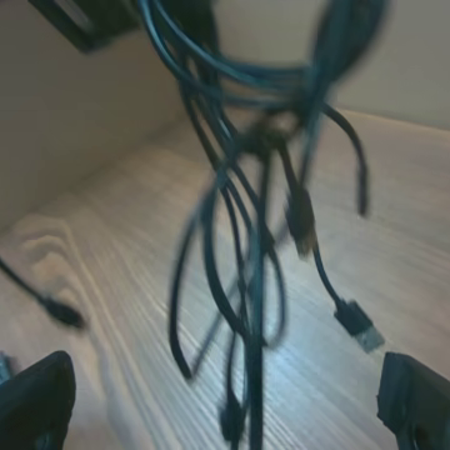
quick check: the small USB plug at [363, 331] left or right of the tool tip
Answer: Right
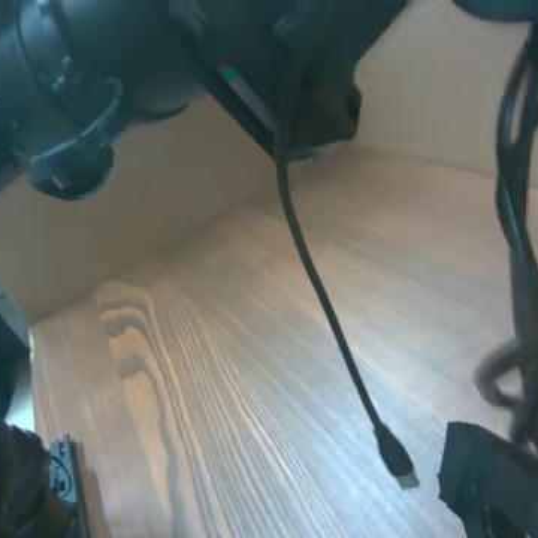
quick check: the hanging plug at [404, 462] left or right of the tool tip
Answer: Right
